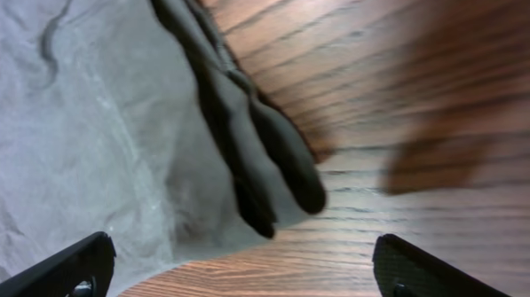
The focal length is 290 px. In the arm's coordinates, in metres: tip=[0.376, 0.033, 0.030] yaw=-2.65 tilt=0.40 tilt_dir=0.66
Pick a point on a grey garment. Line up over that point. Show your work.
Grey garment: at (97, 154)
Spot straight below the gripper: (274, 190)
Offset right in the image ≈ -0.107 m
Offset up in the image ≈ -0.009 m (measured in the arm's xy plane; from this camera angle, the point appears above the landing spot)
Image right, in the arm's axes = (cos(yaw), sin(yaw)) = (cos(-2.65), sin(-2.65)) = (-0.882, -0.472)
Image up, in the arm's axes = (-sin(yaw), cos(yaw)) = (0.472, -0.882)
Move = offset right × image right + offset up × image up = -0.107 × (-0.882, -0.472) + (-0.009) × (0.472, -0.882) = (0.090, 0.058) m
Target = tip + move = (0.376, 0.033) + (0.090, 0.058) = (0.466, 0.091) m
Distance to move = √(0.090² + 0.058²) = 0.107 m
Lined up already (within 0.02 m)? 0.107 ≥ 0.02, so no
